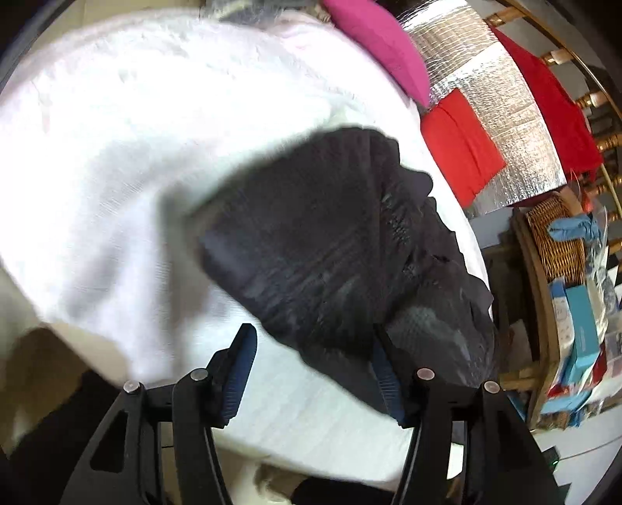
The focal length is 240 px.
1. distance camera the surface at (403, 453)
In centimetres, please. Format: JSON
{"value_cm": 19.2}
2. please estimate depth for the surface at (222, 100)
In centimetres, please. Format: JSON
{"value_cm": 16.7}
3. Looking at this photo, what's the depth of the surface at (371, 458)? In centimetres, please. Format: JSON
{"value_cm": 16.8}
4. What's the depth of the surface at (399, 450) in this frame? In centimetres, please. Format: JSON
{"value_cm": 19.0}
